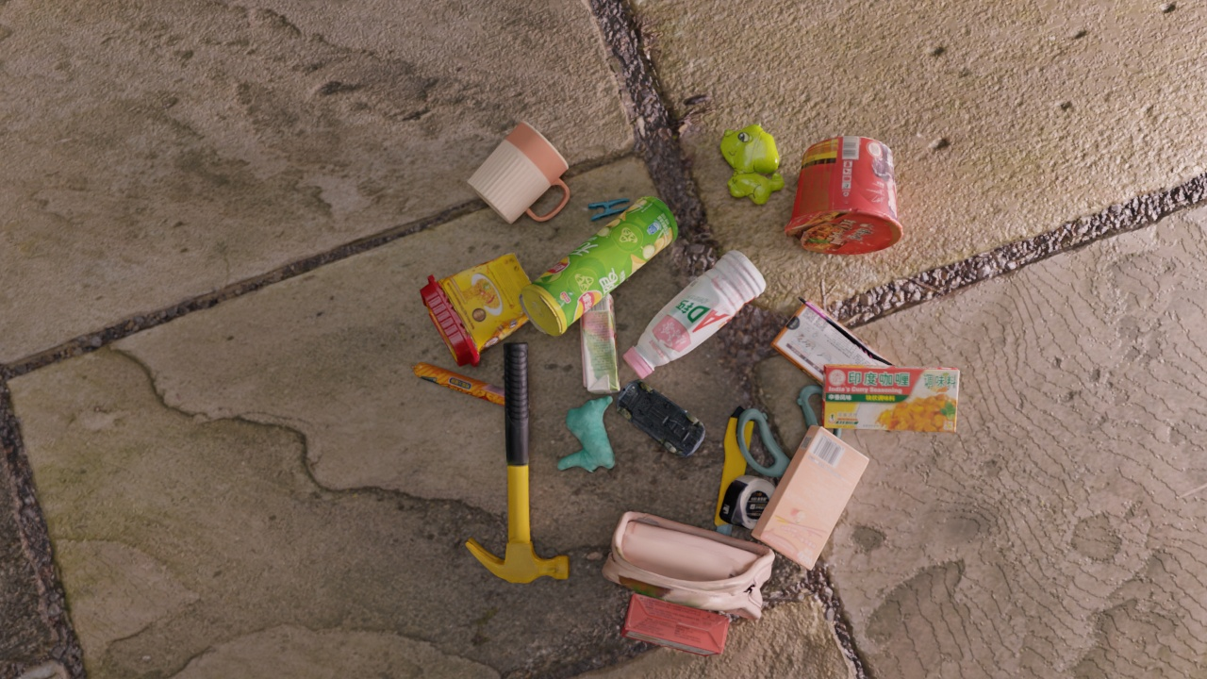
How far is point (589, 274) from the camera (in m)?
1.026
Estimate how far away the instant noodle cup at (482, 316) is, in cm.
108.4
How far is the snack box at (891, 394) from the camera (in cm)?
105.3
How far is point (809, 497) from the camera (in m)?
1.044
